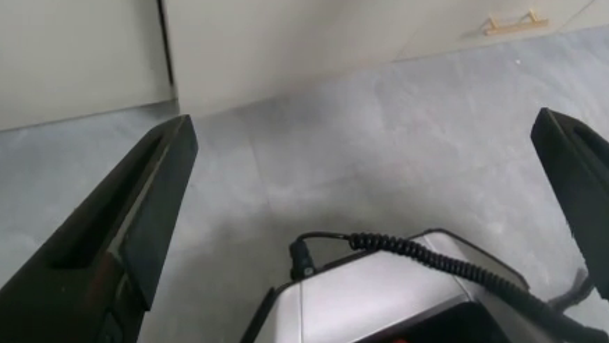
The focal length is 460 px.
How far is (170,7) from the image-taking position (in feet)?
1.675

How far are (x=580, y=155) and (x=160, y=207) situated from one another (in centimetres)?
10.0

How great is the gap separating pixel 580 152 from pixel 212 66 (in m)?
0.618

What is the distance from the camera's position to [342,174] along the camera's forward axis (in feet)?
2.736

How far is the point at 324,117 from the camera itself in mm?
858

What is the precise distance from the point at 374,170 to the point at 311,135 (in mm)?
135

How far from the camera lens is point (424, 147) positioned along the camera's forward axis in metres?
0.882

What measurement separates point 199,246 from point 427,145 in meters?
0.468

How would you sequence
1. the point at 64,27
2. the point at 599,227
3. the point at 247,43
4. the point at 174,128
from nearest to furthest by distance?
the point at 599,227 → the point at 174,128 → the point at 64,27 → the point at 247,43

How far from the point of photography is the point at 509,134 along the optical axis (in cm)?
92.5

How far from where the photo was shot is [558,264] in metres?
0.852

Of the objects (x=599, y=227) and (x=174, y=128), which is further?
(x=174, y=128)

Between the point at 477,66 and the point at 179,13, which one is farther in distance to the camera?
the point at 477,66

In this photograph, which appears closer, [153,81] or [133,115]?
[153,81]

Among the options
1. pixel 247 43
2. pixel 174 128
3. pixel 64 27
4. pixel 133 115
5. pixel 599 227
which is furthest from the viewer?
pixel 133 115

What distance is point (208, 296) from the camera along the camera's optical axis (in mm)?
738

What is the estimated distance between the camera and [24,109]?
0.613 meters

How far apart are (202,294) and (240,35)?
41.0 centimetres

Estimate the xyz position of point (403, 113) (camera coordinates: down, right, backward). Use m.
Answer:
(-0.117, 0.200, -0.897)

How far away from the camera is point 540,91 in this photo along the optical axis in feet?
3.199

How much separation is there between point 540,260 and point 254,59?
65.5 centimetres

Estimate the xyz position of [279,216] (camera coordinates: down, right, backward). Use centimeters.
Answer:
(7.8, -4.3, -79.0)

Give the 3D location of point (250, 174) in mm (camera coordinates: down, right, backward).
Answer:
(5, -95, -802)
